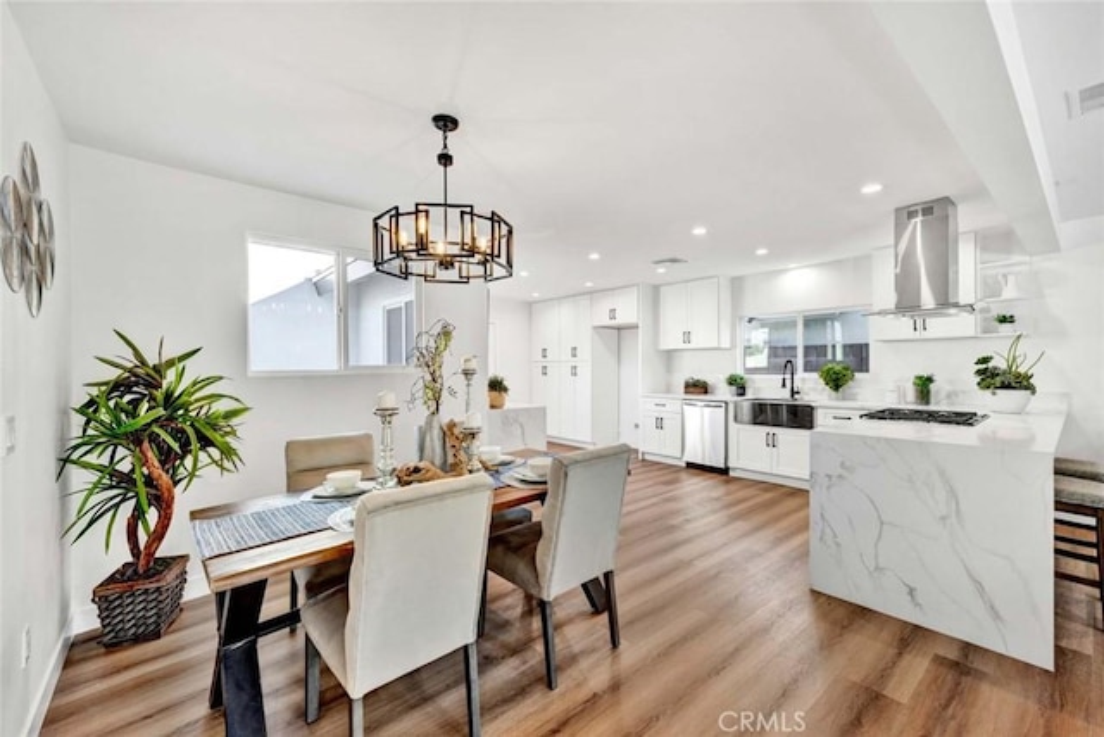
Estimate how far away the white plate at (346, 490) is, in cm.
205.9
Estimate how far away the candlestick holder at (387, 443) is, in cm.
208.6
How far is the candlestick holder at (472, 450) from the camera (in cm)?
230.6
